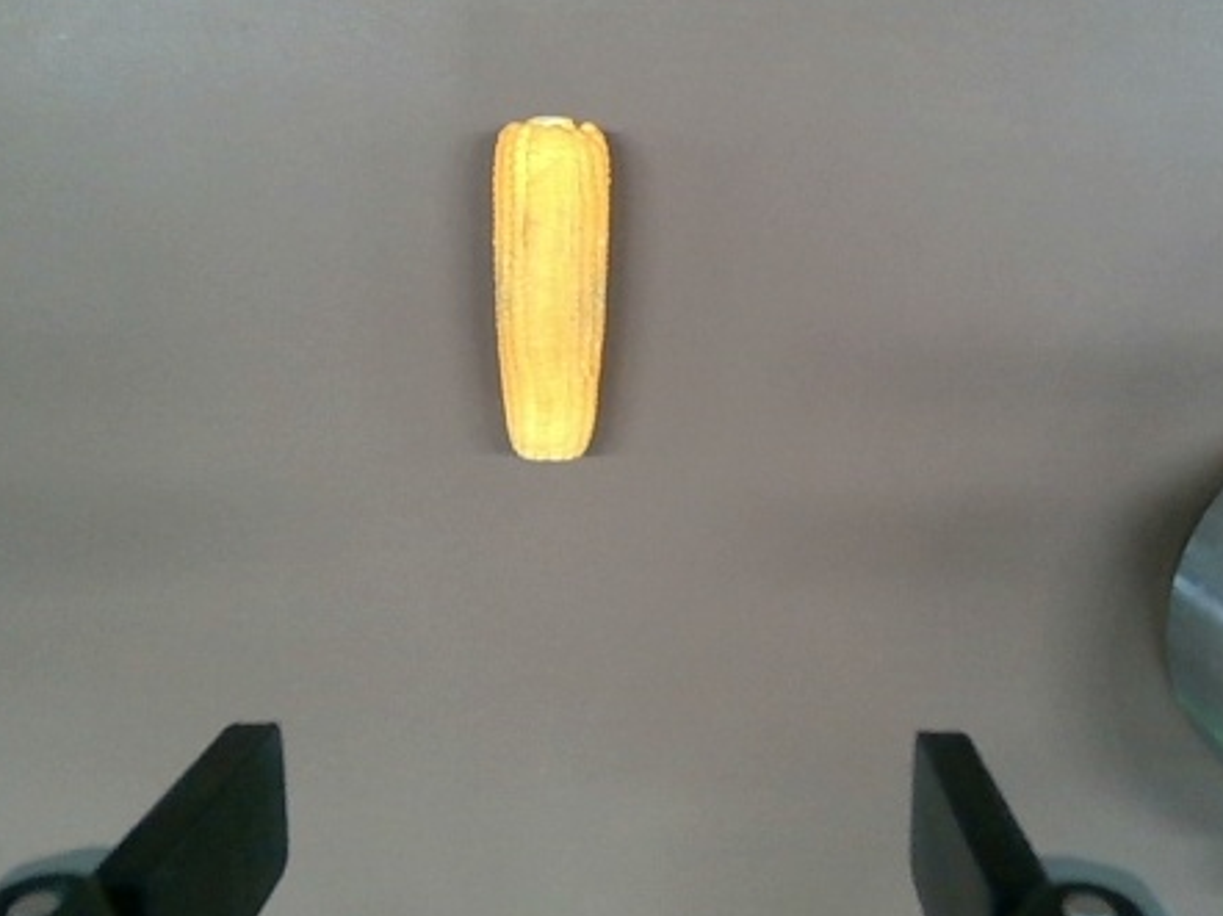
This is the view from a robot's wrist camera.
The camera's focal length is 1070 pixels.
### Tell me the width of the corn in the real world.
4.8 cm.

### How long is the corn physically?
15.5 cm.

